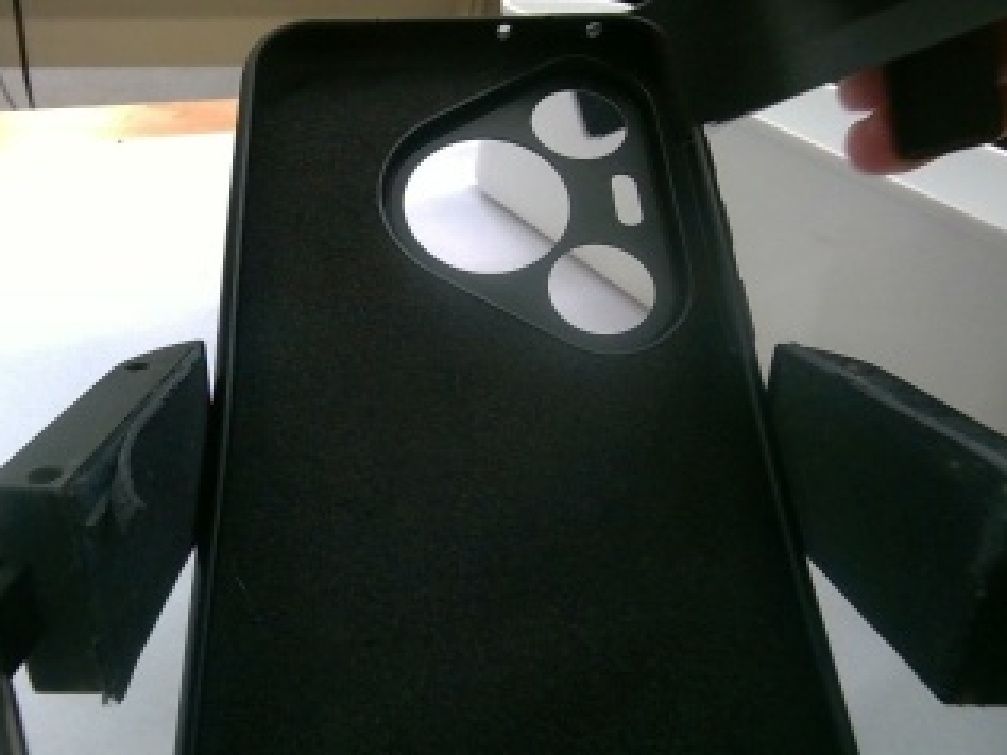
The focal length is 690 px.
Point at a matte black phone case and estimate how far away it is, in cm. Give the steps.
Pixel: (505, 581)
Edges: (217, 384), (759, 387)
Size in pixels = √((759 - 217)² + (387 - 384)²) = 542 px
Real size ≈ 7.2 cm
Depth = focal length · real size / size in pixels = 690 · 7.2 / 542 = 9.2 cm
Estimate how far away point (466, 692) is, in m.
0.079
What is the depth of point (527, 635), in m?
0.082
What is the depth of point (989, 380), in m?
0.215
